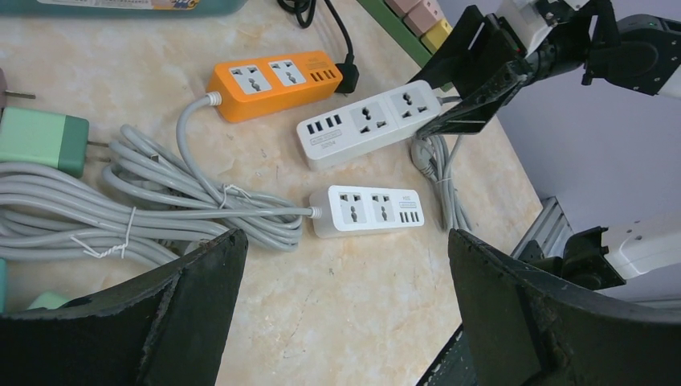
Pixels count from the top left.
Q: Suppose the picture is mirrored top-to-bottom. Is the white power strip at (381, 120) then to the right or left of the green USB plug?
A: right
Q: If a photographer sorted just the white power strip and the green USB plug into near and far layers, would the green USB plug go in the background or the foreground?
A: the foreground
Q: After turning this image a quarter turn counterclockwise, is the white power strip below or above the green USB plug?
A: above
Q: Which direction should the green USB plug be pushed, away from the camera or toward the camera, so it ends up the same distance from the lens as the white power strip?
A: away from the camera
